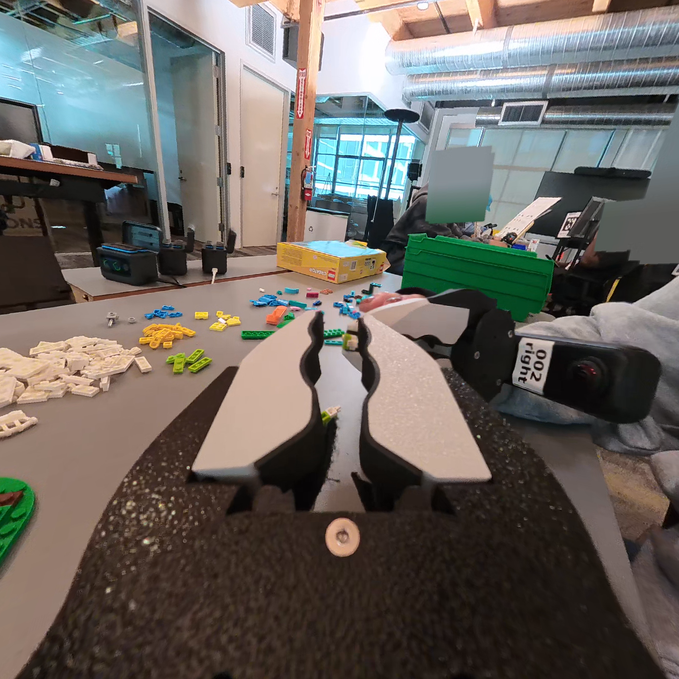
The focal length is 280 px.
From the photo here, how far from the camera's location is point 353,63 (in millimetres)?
4037

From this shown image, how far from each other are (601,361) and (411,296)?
123 mm

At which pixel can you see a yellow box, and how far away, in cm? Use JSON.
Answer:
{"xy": [330, 259], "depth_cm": 65.0}

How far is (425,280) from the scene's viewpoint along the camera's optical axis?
2.119ft

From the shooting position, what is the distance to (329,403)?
0.263 metres

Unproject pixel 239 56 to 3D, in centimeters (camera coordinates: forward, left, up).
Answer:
(368.1, 129.5, 365.7)

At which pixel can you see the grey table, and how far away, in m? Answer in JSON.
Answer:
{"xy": [110, 459], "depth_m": 0.179}

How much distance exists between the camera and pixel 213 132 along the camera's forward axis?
154.24 inches

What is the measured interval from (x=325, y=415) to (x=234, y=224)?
15.946ft

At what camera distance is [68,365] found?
0.789 ft

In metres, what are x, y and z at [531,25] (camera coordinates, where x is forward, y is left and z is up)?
(3.312, -2.234, 3.649)

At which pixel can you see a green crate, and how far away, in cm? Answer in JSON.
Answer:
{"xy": [477, 272], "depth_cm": 59.0}

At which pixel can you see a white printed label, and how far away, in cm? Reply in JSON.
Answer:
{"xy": [530, 365], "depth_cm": 21.7}

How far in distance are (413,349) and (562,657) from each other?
0.076 meters

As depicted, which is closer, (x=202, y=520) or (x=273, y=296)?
(x=202, y=520)

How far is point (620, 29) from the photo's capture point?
116.14 inches

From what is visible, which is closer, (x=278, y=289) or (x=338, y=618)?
(x=338, y=618)

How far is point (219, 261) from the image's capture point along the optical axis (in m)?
0.586

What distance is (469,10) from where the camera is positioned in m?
3.371

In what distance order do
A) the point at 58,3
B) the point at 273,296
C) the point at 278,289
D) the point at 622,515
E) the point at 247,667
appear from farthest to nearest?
the point at 58,3
the point at 622,515
the point at 278,289
the point at 273,296
the point at 247,667

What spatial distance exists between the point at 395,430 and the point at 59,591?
6.50 inches
